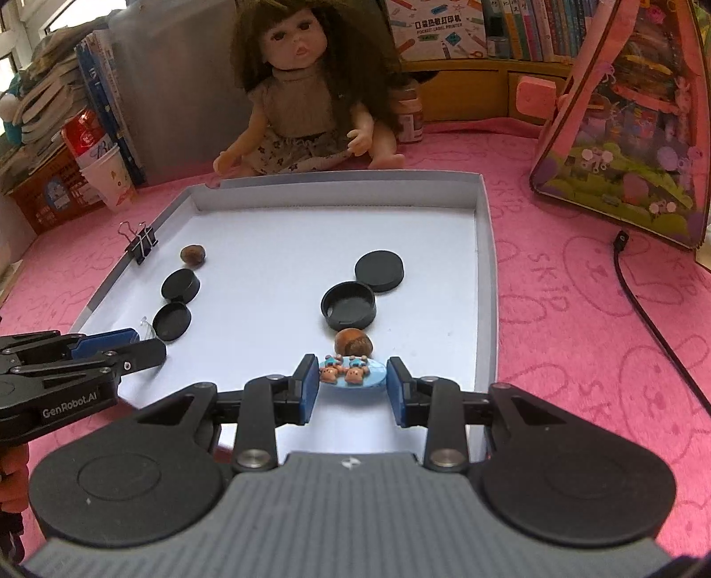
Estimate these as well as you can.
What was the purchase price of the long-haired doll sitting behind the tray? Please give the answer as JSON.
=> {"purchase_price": null, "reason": "The price cannot be determined from the photo."}
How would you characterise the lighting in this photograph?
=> Bright and fairly even.
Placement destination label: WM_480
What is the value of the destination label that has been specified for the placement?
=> The specified destination label is WM_480.
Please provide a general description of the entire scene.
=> A white tray with a grey rim rests on a pink patterned cloth and holds several small items, including black round caps and brown rounded objects. A black gripper in the foreground holds a small light-blue item with brown figures on it. A long-haired doll sits behind the tray, with papers to the left and books and a colourful house-shaped toy to the right.
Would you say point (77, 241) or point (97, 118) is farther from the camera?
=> point (77, 241)
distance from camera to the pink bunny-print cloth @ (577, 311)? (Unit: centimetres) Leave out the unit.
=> 17.7
